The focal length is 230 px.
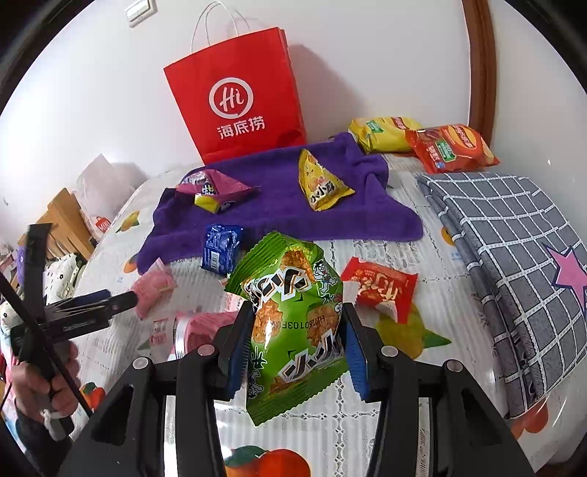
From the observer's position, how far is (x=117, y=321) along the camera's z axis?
0.762 ft

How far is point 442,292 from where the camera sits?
0.19m

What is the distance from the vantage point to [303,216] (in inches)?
9.78

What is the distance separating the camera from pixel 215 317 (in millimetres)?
169

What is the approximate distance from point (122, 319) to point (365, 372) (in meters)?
0.32

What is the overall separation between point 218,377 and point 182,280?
233 mm

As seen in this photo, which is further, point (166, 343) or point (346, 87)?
point (346, 87)

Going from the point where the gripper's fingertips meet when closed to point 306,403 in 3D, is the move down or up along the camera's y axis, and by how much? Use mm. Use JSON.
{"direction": "down", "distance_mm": 85}

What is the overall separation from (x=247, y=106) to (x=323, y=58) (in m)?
0.21

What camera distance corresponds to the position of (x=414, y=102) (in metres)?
0.41

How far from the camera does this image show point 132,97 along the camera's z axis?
375mm

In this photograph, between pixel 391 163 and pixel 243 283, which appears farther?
pixel 391 163

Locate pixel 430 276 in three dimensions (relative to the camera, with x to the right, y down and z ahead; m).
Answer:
(0.139, 0.028, 0.205)

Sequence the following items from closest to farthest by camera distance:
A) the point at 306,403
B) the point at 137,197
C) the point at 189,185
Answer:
the point at 306,403
the point at 189,185
the point at 137,197

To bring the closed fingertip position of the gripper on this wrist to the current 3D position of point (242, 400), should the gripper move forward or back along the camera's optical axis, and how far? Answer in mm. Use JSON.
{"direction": "forward", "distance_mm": 27}

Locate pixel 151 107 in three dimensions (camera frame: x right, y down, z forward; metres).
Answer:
(-0.386, -0.375, 0.411)

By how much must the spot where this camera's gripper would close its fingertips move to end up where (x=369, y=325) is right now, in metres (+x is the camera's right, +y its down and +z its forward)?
(0.063, 0.031, 0.057)

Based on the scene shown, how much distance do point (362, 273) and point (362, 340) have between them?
0.428 ft

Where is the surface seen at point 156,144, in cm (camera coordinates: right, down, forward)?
(-39.8, -29.9, 49.3)

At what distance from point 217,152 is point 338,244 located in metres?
0.34

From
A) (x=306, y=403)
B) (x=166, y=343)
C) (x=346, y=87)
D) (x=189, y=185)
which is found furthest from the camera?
(x=346, y=87)

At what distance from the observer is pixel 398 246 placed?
23.9 centimetres

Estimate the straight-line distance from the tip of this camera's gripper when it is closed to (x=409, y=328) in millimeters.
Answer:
114

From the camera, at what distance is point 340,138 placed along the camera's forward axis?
380 mm

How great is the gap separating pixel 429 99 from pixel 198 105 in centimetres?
52.7

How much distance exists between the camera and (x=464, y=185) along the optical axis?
0.25m

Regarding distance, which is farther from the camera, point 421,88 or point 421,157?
point 421,88
